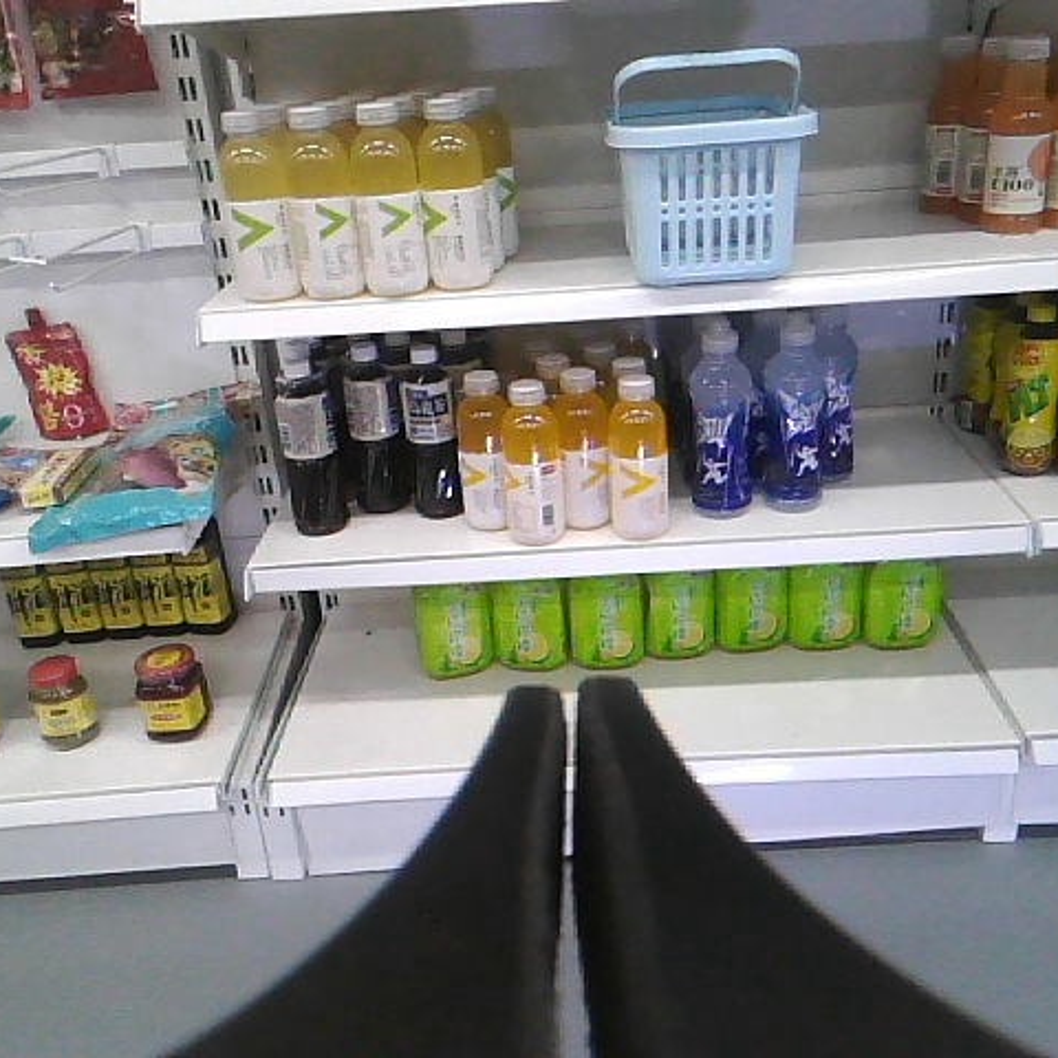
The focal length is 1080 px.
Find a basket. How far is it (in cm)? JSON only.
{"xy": [706, 166], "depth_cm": 102.6}
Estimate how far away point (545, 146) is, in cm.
139.7
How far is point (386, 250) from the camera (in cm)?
109.3
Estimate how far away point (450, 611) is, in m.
1.411
